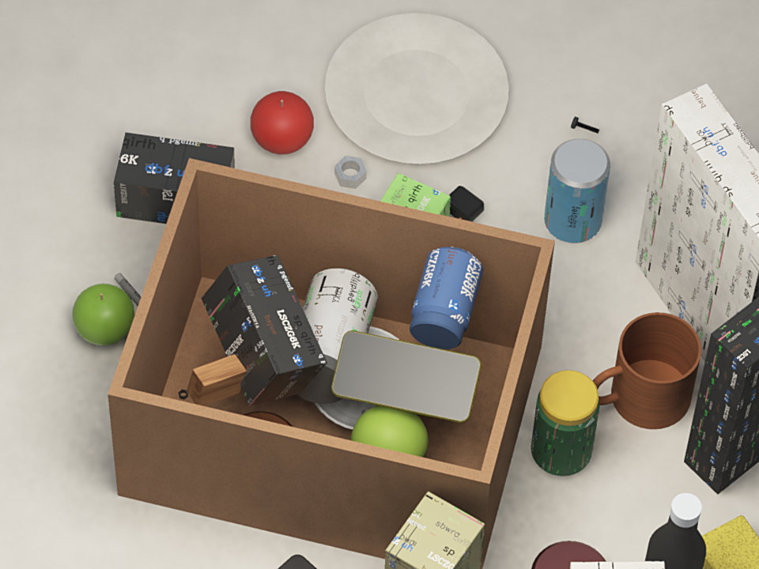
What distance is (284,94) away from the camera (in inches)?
145.79

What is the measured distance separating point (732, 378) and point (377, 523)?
40.2cm

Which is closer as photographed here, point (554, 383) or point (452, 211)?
point (554, 383)

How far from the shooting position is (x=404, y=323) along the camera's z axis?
11.867ft

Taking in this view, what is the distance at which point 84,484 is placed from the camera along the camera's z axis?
11.500ft

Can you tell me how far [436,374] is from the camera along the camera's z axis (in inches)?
134.29

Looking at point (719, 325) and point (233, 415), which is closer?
point (233, 415)

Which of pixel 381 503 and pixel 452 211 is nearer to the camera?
pixel 381 503

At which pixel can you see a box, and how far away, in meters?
(264, 329), 3.365 meters

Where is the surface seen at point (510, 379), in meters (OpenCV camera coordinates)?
(0.134, 0.098, 3.332)

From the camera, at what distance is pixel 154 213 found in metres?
3.667

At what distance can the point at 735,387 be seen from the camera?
333.0 cm

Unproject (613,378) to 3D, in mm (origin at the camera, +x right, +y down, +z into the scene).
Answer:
(256, 103, 3560)

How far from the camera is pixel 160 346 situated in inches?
137.22

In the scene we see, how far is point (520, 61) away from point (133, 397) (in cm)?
75.4

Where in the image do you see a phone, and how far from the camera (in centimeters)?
(406, 376), 341.3 centimeters

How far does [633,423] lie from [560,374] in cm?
15.2

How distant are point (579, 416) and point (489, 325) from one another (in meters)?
0.204

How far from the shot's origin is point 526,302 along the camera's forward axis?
3516 mm
